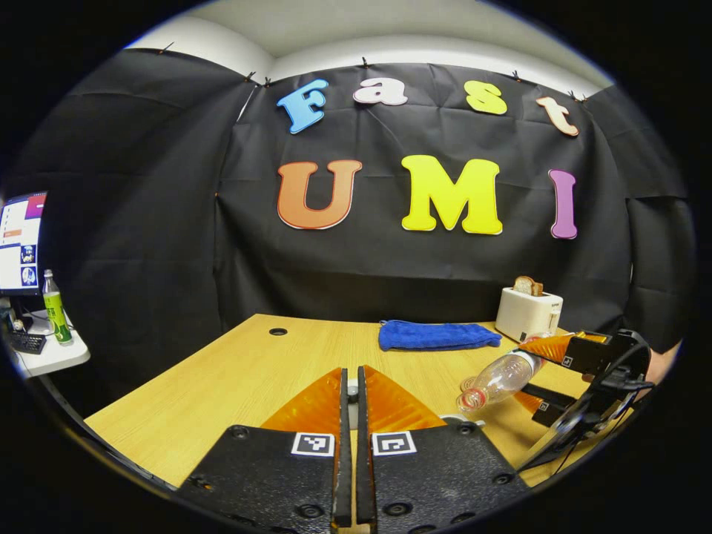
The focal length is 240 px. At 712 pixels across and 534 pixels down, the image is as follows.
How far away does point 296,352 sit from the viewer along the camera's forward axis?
50.0 cm

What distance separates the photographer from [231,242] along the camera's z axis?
0.823 meters

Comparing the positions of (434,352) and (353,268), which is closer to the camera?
(434,352)

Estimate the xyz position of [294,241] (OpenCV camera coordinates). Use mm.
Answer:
(-210, -99, 782)

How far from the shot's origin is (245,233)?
2.621 ft

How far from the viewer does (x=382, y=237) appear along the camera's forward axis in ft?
2.427

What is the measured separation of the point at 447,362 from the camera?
474 millimetres

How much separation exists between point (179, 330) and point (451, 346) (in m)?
0.875

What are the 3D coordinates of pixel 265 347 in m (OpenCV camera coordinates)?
(-0.214, 0.217, 0.506)

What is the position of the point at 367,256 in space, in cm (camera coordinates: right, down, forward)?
(3.6, -3.6, 74.5)

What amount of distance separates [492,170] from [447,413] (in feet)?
2.671

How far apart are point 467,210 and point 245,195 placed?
0.792 m

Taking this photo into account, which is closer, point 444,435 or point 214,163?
point 444,435

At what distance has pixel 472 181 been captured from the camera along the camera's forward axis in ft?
2.233

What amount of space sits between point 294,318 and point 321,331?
5.33 inches

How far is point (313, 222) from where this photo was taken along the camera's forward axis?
77.6 centimetres

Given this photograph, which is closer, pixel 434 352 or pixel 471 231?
pixel 434 352

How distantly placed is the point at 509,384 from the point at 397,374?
27.4cm

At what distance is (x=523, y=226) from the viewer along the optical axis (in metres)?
0.644

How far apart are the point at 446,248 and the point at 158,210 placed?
95.2 cm

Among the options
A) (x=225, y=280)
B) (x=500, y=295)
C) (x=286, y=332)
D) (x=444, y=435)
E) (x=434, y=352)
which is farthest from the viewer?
(x=225, y=280)

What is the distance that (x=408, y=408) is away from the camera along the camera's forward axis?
9.2 cm

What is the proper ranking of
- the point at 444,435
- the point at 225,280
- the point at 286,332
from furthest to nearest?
1. the point at 225,280
2. the point at 286,332
3. the point at 444,435
